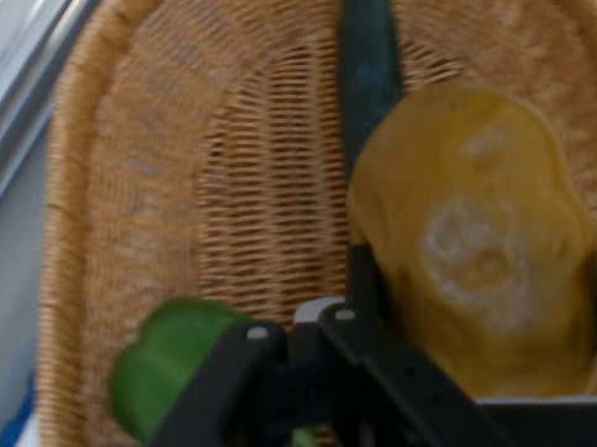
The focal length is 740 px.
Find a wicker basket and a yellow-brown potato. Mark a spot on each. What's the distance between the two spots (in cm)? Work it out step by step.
Wicker basket: pixel (199, 183), depth ≈ 39.3 cm
Yellow-brown potato: pixel (463, 202), depth ≈ 15.6 cm
Gap across the image ≈ 10.2 cm
Depth gap = 39.3 − 15.6 = 23.7 cm
Total distance = √(gap across the image² + depth gap²) = √(10.2² + 23.7²) = 25.8 cm
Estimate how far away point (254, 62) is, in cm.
42.1
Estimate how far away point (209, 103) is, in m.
0.41
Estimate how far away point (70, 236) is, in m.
0.33
